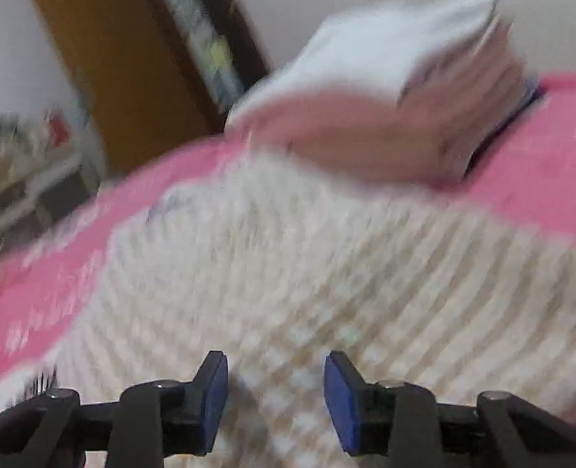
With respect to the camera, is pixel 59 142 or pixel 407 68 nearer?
pixel 407 68

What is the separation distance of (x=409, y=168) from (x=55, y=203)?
196.4 cm

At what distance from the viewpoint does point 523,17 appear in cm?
113.3

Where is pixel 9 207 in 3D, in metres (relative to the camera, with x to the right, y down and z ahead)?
(-1.227, -0.126, 1.883)

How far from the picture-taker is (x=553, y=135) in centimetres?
41.3

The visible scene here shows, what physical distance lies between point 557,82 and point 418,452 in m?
0.606

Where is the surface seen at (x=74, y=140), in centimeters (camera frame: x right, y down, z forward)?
(-98.9, -44.3, 207.2)

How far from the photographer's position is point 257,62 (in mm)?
2086

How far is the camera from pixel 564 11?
1.033 meters

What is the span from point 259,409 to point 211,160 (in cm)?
91.9

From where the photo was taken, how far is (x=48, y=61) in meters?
2.157

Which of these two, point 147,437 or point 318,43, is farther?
point 318,43

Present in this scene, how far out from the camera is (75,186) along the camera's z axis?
6.830 ft

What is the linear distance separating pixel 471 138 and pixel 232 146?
705 mm

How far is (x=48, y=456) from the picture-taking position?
0.068m

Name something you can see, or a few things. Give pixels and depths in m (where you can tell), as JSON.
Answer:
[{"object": "folded beige-and-white houndstooth garment", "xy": [367, 279]}, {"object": "brown door", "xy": [89, 27], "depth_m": 2.078}]

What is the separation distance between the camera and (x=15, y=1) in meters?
2.028

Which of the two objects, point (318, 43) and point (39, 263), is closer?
point (318, 43)
